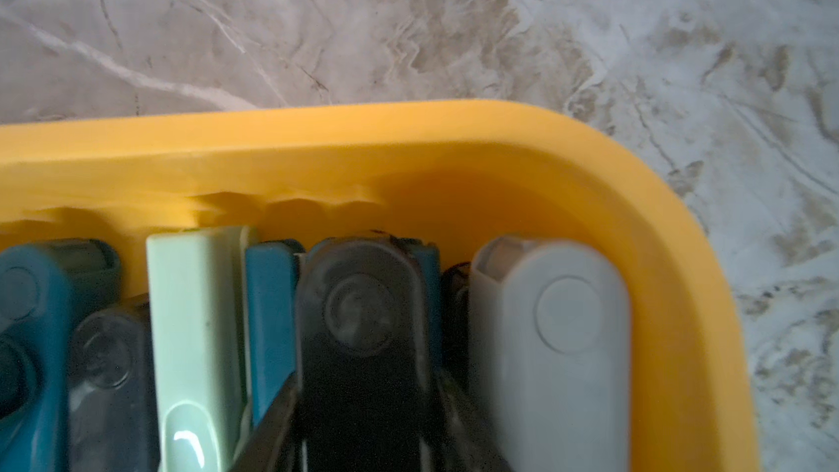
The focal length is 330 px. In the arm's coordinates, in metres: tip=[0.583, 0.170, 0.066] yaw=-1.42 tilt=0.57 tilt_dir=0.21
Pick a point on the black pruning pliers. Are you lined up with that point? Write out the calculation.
Black pruning pliers: pixel (359, 316)
Going straight down, the gripper lands at: (372, 389)
Gap right in the picture ~ -0.001 m
Gap up in the picture ~ 0.024 m
Picture right, in the arm's axes = (cos(yaw), sin(yaw)) = (cos(-1.42), sin(-1.42)) = (0.150, -0.989)
Picture up, in the arm's axes = (-sin(yaw), cos(yaw)) = (0.989, 0.150)
Move = gap right * picture right + gap up * picture up = -0.001 * (0.150, -0.989) + 0.024 * (0.989, 0.150) = (0.024, 0.005) m
New position = tip + move = (0.583, 0.170) + (0.024, 0.005) = (0.607, 0.175) m
Distance to move = sqrt(0.024**2 + 0.005**2) = 0.025 m
Lined up (within 0.02 m)? 0.025 >= 0.02, so no
